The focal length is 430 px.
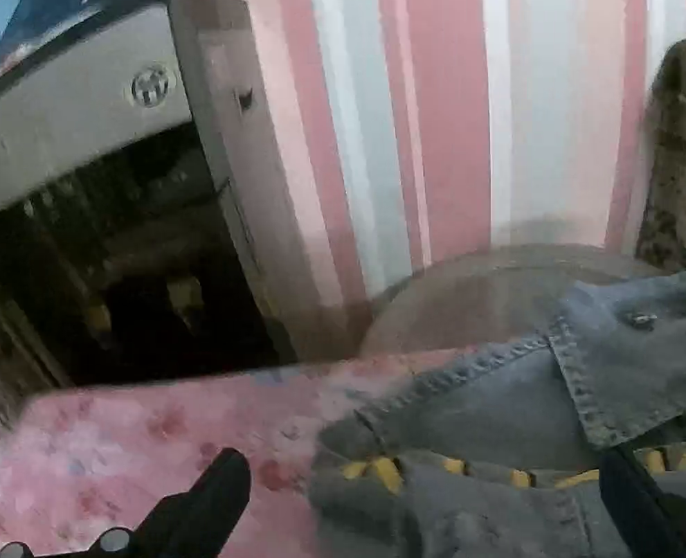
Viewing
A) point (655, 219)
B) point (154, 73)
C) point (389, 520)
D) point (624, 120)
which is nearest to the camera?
point (389, 520)

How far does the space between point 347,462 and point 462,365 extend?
92mm

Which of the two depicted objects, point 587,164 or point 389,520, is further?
point 587,164

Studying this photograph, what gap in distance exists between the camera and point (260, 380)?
299mm

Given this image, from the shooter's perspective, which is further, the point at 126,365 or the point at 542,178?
the point at 542,178

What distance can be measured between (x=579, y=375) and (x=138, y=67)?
0.380 meters

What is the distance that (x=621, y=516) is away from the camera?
0.233ft

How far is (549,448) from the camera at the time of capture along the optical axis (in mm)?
189

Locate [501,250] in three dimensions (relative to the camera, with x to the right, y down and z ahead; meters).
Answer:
(0.284, -0.055, 0.738)

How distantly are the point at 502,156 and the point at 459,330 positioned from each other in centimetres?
29.2

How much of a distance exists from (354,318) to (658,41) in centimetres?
77.4

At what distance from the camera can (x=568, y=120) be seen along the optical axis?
59.6 centimetres

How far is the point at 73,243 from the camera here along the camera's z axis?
1.210ft

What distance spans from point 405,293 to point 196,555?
622mm

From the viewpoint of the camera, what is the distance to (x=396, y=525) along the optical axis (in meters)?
0.154

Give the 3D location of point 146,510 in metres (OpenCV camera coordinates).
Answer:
(-0.133, 0.140, 0.224)

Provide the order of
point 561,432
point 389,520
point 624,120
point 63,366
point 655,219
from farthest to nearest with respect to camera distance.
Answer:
point 655,219, point 624,120, point 63,366, point 561,432, point 389,520

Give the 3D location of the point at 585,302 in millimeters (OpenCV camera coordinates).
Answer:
(164, 13, 257)

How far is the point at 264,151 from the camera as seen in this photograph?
0.551 m

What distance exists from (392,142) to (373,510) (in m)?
0.569

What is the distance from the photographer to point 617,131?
594mm

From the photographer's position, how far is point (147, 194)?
34.5 centimetres

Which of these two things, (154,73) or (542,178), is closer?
(154,73)
